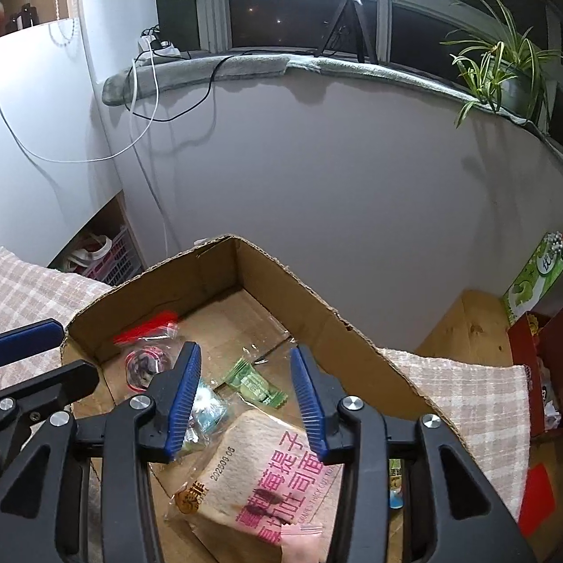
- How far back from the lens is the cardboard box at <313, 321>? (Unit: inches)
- approx. 7.5 inches
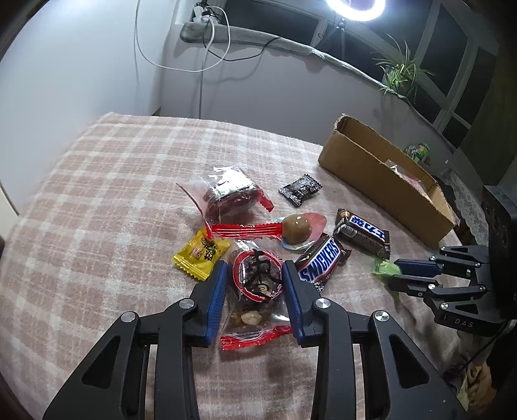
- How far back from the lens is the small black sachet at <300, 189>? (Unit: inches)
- approx. 8.5 inches
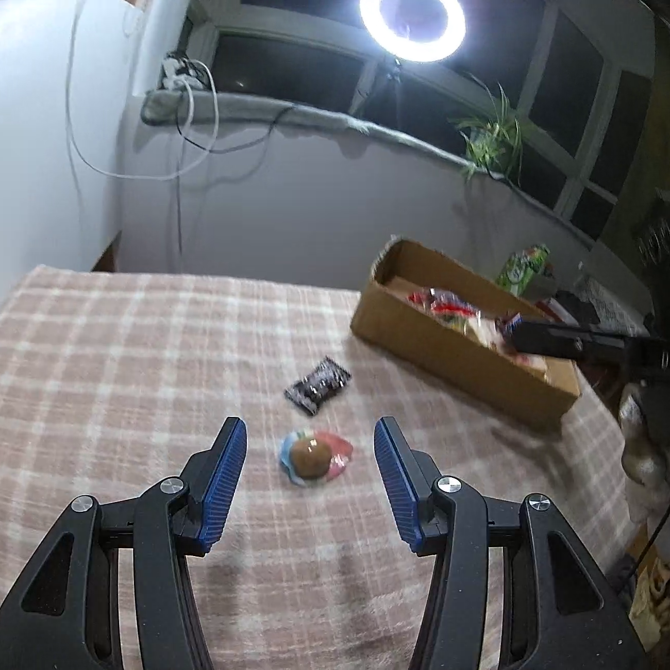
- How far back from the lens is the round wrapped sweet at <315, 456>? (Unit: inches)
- approx. 7.4 inches
